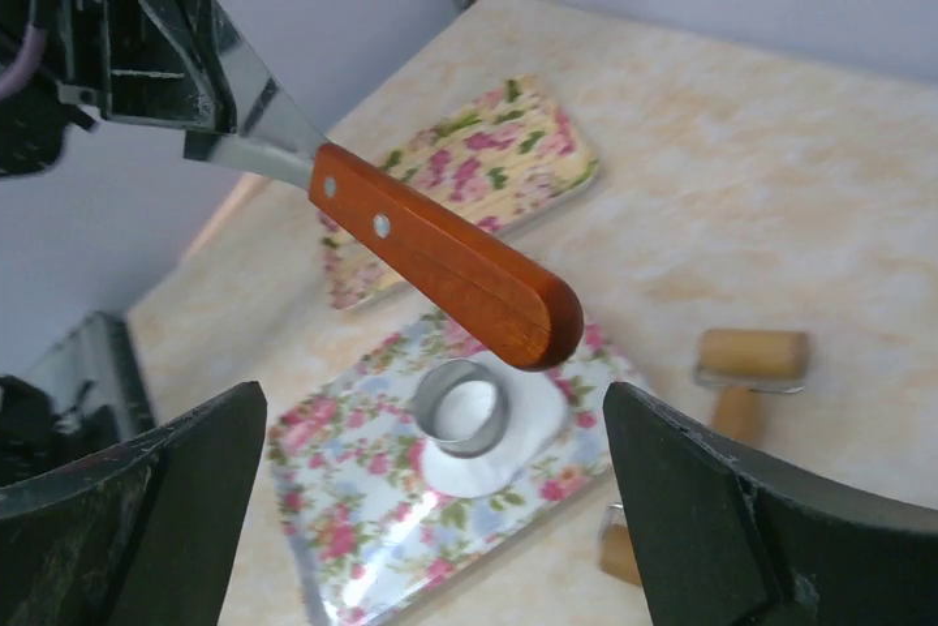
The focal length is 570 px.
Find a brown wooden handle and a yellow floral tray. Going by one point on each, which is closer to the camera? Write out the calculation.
Brown wooden handle: pixel (502, 296), depth ≈ 14.6 cm
Yellow floral tray: pixel (502, 159), depth ≈ 60.8 cm
Compare the depths: 14.6 < 60.8
Closer: brown wooden handle
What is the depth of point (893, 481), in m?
0.32
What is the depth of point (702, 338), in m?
0.38
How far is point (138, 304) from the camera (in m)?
0.79
